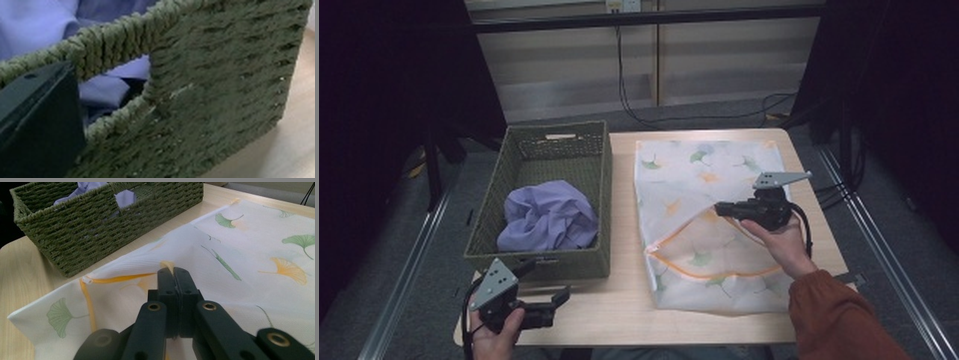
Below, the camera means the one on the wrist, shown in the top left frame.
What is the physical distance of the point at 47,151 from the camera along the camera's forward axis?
0.083m

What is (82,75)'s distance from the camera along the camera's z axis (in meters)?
0.121

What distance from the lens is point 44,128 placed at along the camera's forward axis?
82 mm

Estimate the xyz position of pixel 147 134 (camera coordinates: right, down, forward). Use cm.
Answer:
(-0.3, 1.9, 16.6)

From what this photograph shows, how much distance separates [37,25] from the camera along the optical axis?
0.636 feet

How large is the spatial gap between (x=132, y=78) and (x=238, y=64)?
0.089 metres

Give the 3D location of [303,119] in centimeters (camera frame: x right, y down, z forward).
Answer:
(9.8, 2.1, 24.2)

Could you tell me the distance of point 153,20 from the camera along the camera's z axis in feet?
0.405

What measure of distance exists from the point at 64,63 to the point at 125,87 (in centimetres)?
14.1

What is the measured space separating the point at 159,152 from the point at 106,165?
28 mm

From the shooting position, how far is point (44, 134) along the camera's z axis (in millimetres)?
82

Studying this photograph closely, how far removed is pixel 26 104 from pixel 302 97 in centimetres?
21.8

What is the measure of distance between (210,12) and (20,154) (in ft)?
0.278

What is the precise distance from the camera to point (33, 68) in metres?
0.095

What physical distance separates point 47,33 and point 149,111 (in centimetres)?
6.9

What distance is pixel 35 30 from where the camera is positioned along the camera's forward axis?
191mm

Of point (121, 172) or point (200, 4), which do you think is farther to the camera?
point (121, 172)

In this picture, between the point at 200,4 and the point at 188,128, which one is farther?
the point at 188,128

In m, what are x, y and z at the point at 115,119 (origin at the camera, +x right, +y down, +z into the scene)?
(-0.015, 0.012, 0.151)

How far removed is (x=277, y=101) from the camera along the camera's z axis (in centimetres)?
21.5
